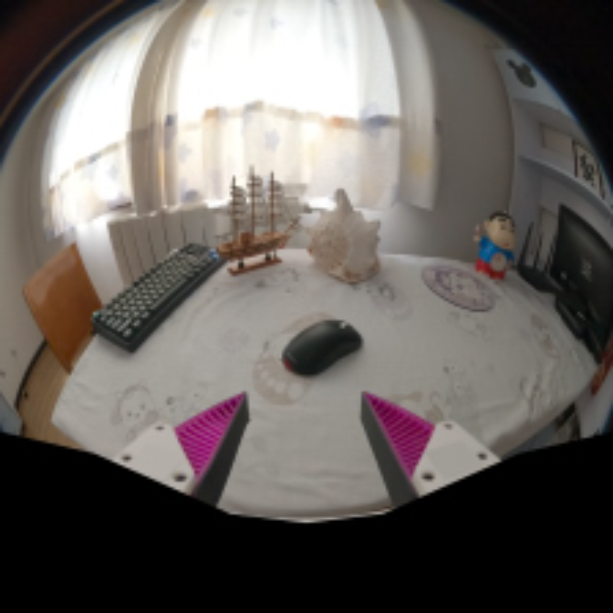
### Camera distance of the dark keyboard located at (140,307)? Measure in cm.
35.0cm

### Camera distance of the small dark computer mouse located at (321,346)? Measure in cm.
32.8cm

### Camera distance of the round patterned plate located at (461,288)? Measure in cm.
52.9cm

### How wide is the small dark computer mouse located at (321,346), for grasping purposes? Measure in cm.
5.4cm

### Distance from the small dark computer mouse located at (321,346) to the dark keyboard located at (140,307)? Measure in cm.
31.9cm

